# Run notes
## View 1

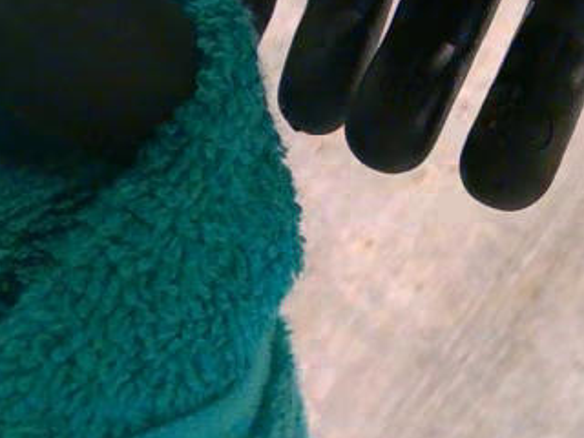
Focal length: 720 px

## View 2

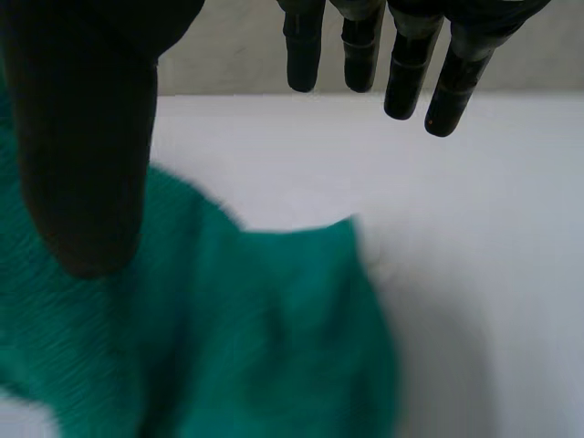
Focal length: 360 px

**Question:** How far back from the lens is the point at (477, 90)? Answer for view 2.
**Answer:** about 63.0 cm

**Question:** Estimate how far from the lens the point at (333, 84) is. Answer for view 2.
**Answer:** about 72.4 cm

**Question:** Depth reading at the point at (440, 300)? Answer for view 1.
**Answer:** about 69.5 cm

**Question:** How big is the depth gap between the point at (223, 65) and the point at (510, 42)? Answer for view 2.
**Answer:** about 21.6 cm

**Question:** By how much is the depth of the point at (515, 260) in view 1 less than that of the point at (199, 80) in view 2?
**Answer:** 16.3 cm

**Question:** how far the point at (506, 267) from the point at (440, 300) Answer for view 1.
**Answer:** about 6.9 cm

